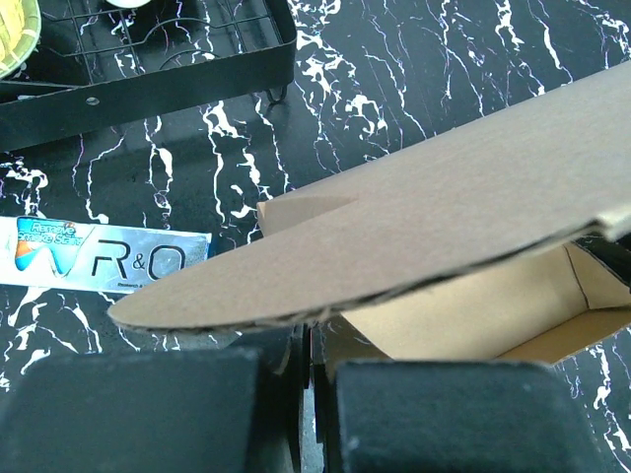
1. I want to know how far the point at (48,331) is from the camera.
approximately 28.3cm
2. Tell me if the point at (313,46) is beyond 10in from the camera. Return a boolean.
true
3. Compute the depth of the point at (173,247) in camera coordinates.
approximately 27.0cm
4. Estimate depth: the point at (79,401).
approximately 3.4cm
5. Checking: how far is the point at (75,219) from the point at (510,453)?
approximately 34.4cm
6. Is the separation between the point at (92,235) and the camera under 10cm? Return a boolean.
false
